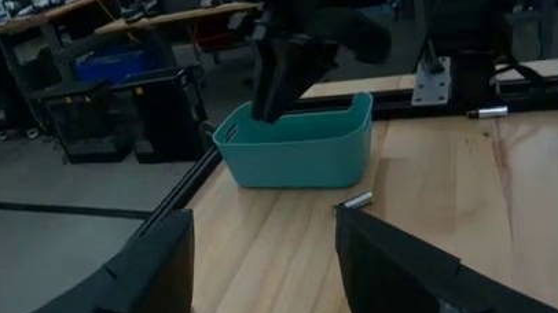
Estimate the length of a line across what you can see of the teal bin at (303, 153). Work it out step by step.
Actual size ≈ 21.0 cm
Opposite edges: (215, 140), (370, 140)
Size in the image = 370 - 215 = 155 px
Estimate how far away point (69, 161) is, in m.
3.191
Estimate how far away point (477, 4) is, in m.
0.559
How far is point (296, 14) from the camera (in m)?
0.379
